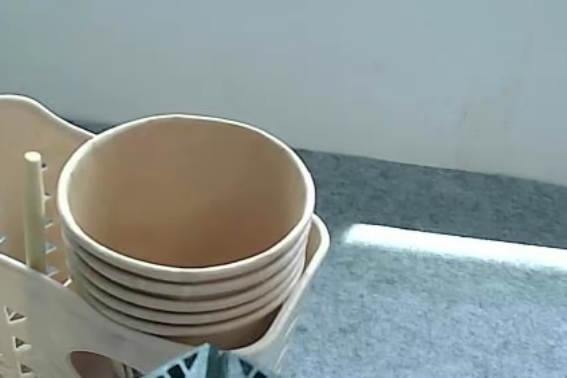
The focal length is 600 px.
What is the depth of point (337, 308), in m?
0.398
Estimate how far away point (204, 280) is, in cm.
15.2
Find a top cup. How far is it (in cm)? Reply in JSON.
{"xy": [177, 199], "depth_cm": 21.5}
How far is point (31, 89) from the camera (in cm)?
50.3
